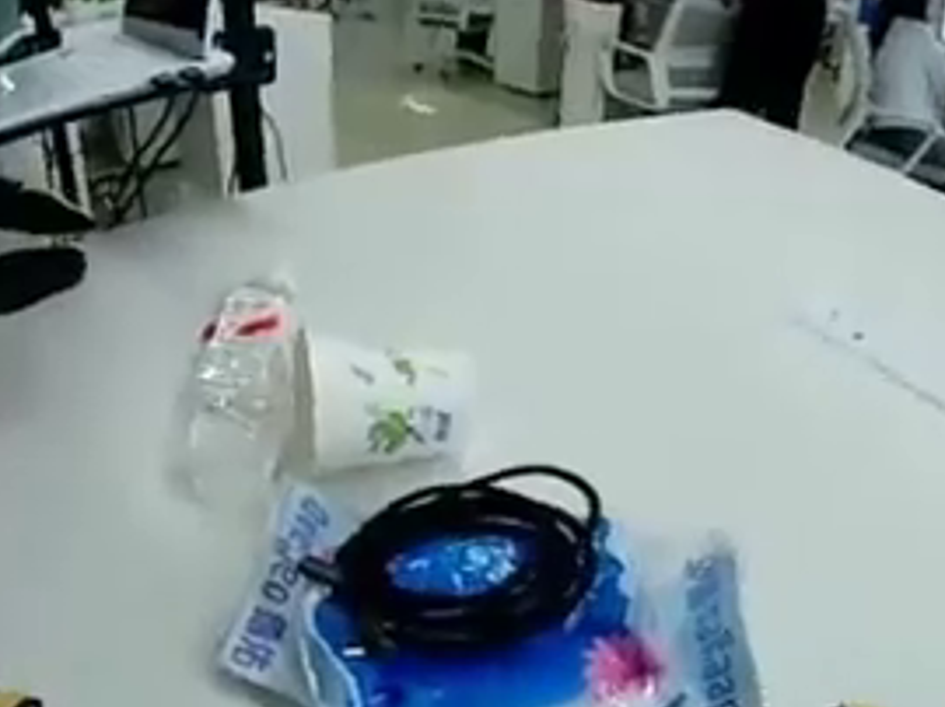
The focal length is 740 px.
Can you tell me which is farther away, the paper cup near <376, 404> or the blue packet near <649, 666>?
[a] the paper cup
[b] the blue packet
[a] the paper cup
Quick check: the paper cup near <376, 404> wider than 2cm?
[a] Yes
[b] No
[a] Yes
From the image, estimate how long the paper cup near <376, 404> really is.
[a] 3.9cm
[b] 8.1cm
[b] 8.1cm
